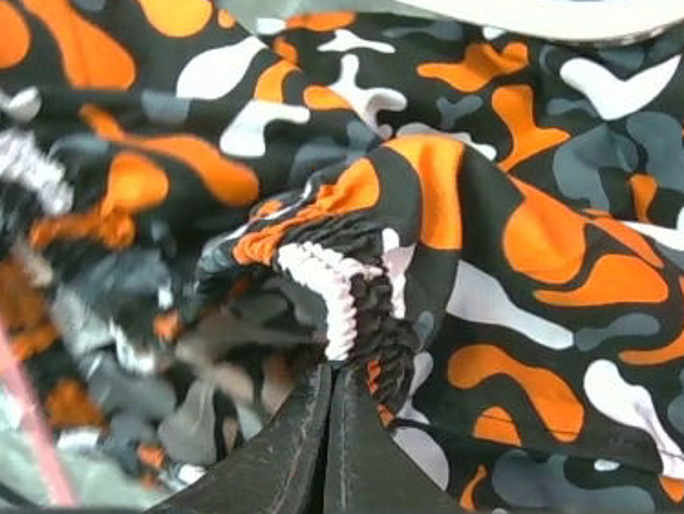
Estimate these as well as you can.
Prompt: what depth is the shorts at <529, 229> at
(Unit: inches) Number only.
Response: 8

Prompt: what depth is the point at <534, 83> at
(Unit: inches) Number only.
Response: 12

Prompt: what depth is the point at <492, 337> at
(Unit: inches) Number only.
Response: 8

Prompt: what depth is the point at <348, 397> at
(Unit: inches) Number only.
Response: 5

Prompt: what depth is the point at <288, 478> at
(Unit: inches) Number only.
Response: 3

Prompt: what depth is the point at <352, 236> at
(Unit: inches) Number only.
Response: 6

